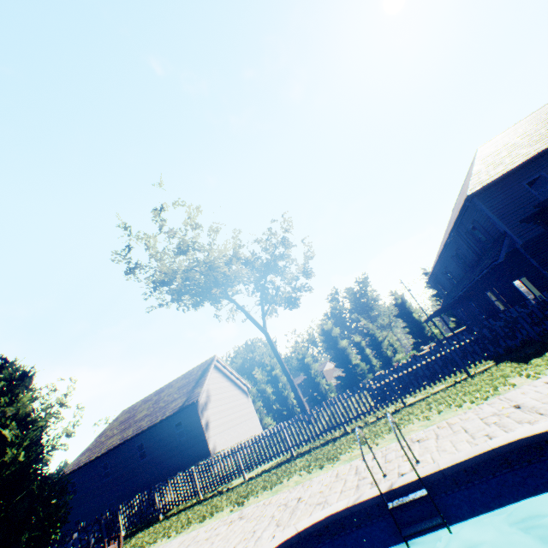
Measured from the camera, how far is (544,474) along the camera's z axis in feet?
12.9

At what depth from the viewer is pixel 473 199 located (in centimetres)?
1473

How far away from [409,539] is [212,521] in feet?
22.4

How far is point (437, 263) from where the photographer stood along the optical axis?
25.1m

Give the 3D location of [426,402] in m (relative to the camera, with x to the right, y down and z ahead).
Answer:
(5.07, 4.28, 9.09)

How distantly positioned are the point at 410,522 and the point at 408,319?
1498 inches

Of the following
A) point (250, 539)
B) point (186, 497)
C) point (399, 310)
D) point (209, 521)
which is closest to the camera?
point (250, 539)

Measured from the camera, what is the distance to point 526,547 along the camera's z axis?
3.84 m

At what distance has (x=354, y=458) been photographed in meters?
7.46

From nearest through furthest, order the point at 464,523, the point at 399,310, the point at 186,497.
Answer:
the point at 464,523 → the point at 186,497 → the point at 399,310

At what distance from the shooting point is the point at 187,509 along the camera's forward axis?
12.1 metres

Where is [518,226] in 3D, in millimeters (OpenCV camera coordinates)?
(12170, -2366, 13641)

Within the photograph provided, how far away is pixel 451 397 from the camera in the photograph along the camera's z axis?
8219 millimetres

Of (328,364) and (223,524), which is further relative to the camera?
(328,364)

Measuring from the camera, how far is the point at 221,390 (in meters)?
30.4

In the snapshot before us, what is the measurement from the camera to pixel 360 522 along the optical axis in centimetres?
463

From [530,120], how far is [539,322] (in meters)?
16.4

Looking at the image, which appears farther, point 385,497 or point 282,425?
point 282,425

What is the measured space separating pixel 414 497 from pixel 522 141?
20.6m

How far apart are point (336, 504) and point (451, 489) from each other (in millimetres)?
1947

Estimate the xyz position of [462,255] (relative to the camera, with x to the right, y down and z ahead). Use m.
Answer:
(13.75, -1.34, 19.95)

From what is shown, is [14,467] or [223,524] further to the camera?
[14,467]

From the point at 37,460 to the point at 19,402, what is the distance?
3.48 metres
